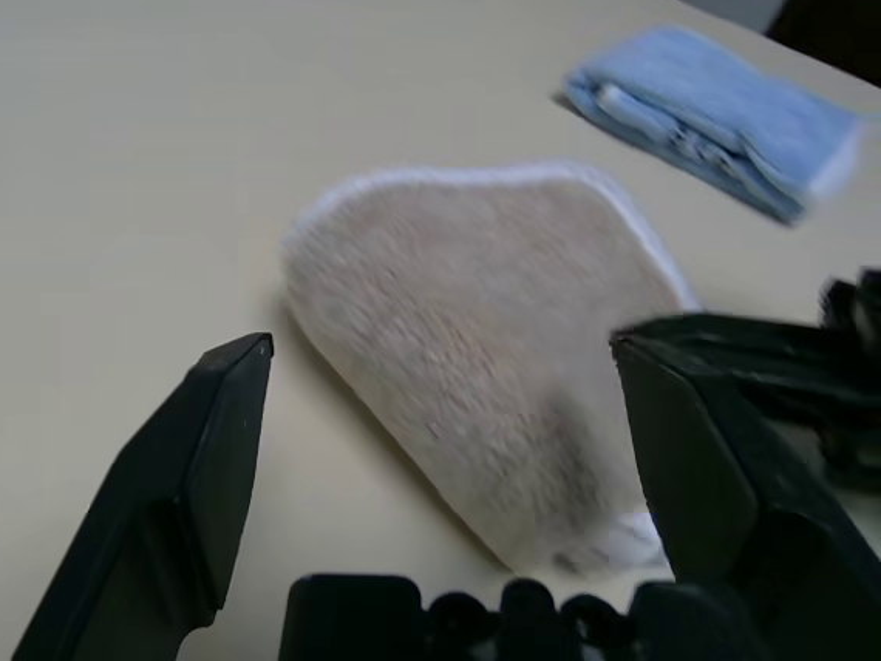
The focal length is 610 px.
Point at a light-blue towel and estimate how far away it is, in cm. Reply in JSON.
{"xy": [670, 90], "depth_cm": 35.9}
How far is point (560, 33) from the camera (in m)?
0.506
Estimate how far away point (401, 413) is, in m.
0.175
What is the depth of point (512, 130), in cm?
36.8
